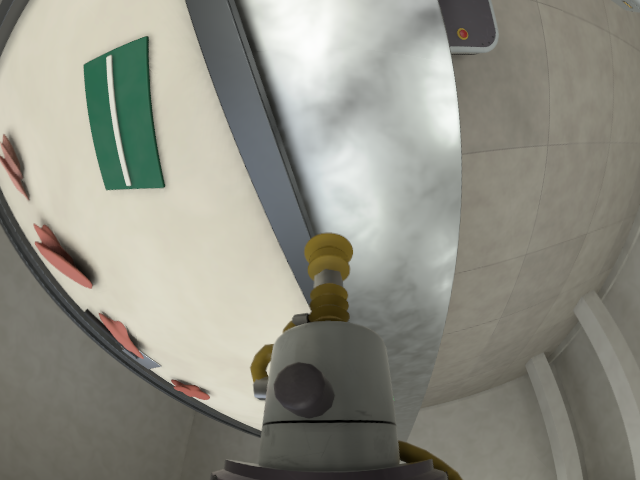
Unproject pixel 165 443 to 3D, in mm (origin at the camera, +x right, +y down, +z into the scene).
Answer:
(-3656, 4816, 3522)

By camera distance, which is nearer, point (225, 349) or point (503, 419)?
point (225, 349)

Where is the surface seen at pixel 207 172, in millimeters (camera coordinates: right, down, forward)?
(-129, -78, 254)

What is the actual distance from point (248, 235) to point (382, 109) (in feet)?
0.74

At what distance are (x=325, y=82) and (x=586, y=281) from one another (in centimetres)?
370.4

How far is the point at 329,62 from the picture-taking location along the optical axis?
8.41 inches

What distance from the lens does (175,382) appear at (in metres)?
0.72

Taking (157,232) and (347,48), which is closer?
(347,48)

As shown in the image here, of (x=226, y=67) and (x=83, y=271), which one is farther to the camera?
(x=83, y=271)

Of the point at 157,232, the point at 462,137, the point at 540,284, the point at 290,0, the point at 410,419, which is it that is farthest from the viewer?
the point at 540,284

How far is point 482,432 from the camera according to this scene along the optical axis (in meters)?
3.02

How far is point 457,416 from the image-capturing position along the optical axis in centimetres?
353.1

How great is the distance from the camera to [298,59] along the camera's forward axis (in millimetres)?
212

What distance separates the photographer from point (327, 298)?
0.303 ft

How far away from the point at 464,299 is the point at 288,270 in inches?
77.34

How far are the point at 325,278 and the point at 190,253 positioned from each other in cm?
29.9

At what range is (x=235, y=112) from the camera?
19.5 centimetres

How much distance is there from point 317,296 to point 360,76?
9.48 inches

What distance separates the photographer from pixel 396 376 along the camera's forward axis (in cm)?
66.3

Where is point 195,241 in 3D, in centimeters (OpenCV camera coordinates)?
(-17.6, 0.2, 31.5)

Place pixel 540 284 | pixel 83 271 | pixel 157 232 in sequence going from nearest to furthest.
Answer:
pixel 157 232, pixel 83 271, pixel 540 284

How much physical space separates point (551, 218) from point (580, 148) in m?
0.59

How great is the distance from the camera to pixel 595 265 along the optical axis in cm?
155.2
